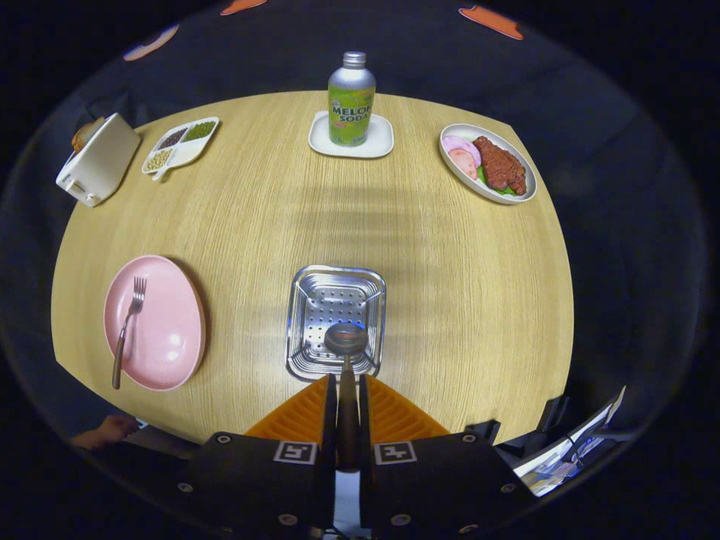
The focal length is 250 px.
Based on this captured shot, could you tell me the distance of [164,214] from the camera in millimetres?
295

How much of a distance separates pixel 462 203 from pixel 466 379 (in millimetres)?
280

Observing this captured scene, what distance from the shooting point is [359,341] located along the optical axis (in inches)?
10.29

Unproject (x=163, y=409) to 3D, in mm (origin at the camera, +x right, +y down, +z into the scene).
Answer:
(-295, 240, 218)

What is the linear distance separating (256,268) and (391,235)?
177mm

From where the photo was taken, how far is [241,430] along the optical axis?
0.747 ft

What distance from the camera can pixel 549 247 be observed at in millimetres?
326

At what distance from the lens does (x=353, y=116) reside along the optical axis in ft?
0.885

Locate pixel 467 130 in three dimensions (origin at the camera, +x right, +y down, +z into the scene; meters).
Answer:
(0.205, -0.301, 0.359)

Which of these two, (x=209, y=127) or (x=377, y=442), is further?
(x=209, y=127)

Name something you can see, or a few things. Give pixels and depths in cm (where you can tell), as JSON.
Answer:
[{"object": "white coaster", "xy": [321, 139], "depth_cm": 34.5}, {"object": "fork", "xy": [136, 300]}, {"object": "pink plate", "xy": [167, 334], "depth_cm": 24.5}, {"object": "spoon", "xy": [346, 341], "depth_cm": 25.9}, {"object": "white toaster", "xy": [97, 159]}, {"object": "metal cutlery holder", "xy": [306, 300], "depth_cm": 27.7}]

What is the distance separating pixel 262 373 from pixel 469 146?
49.9 centimetres

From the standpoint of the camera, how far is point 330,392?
0.115m

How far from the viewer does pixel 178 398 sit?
228 mm

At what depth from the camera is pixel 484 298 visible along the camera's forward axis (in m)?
0.295

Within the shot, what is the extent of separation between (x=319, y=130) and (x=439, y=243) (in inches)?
11.36

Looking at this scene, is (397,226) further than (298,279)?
Yes

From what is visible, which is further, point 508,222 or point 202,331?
point 508,222
